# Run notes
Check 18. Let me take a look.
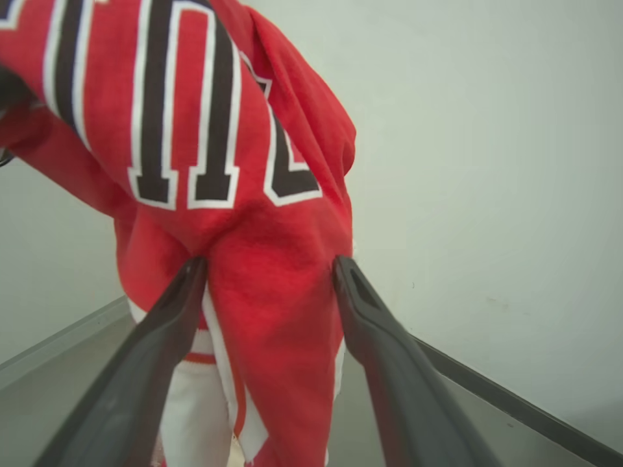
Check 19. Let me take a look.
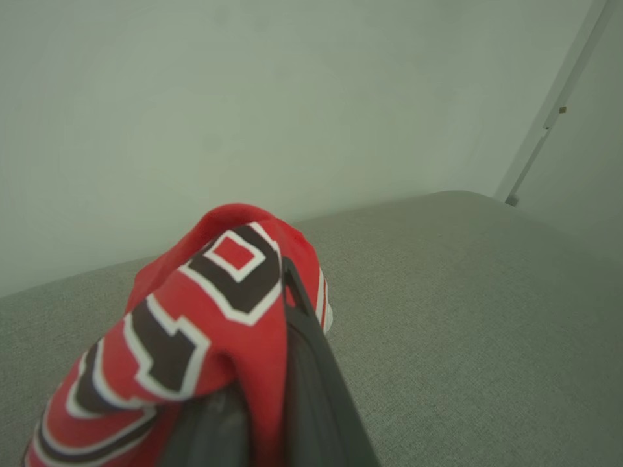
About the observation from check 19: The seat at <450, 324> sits 36 cm from the camera.
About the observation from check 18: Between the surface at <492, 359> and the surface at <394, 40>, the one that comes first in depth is the surface at <394, 40>.
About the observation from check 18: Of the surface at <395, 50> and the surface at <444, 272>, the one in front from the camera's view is the surface at <395, 50>.
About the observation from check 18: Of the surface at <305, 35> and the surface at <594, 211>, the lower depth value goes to the surface at <594, 211>.
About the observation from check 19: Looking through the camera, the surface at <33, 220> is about 33 cm away.
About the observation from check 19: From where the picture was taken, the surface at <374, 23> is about 43 cm away.
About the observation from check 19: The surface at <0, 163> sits 28 cm from the camera.
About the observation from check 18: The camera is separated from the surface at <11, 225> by 48 cm.
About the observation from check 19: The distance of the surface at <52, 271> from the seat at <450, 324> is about 49 cm.
